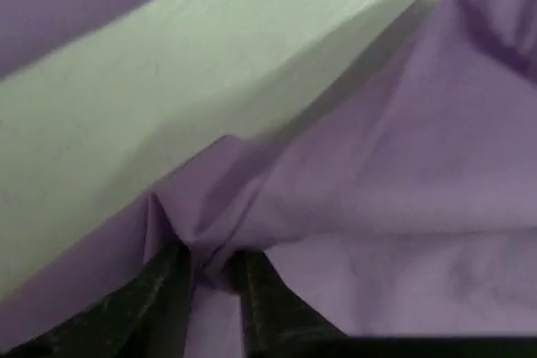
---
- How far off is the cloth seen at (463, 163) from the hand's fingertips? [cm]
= 7.4
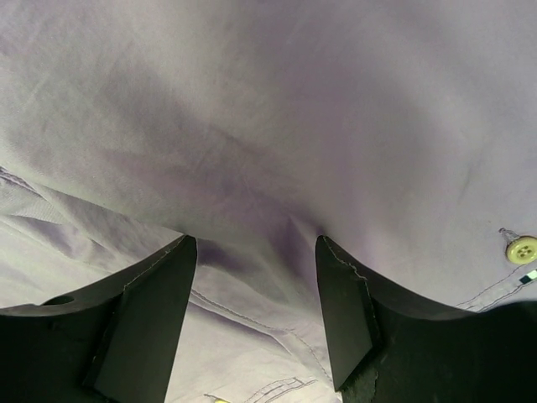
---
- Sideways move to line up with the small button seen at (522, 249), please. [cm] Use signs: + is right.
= 13.1
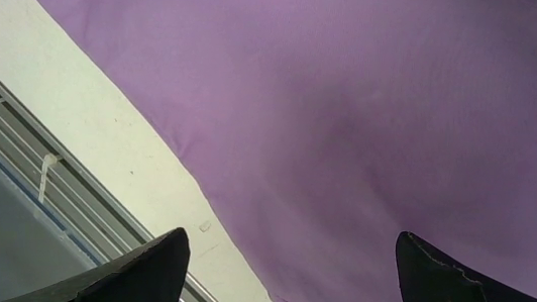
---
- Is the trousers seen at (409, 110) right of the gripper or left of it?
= right
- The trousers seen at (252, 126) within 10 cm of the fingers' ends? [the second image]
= yes
